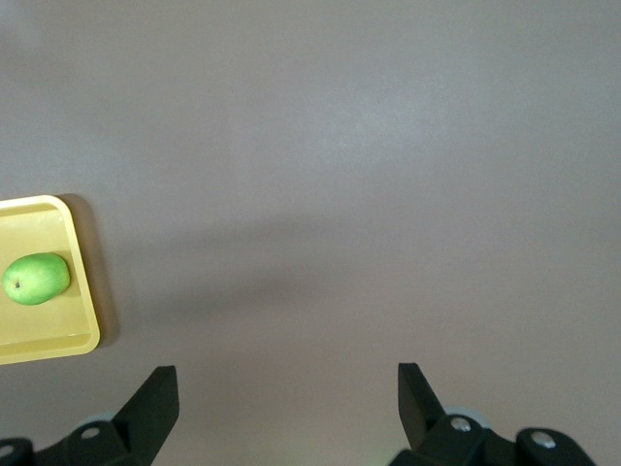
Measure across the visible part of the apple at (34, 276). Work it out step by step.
True size: about 7.5 cm
Edges: (27, 255), (43, 302)
Size in the image = sqrt((43 - 27)^2 + (302 - 255)^2) = 50 px
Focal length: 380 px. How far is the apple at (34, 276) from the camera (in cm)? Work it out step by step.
Depth = focal length * true size / size in the image = 380 * 7.5 / 50 = 57.0 cm
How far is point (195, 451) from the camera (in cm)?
67.6
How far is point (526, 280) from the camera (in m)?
0.607
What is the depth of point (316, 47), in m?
0.550
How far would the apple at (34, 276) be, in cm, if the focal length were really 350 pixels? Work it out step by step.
Depth = focal length * true size / size in the image = 350 * 7.5 / 50 = 52.5 cm
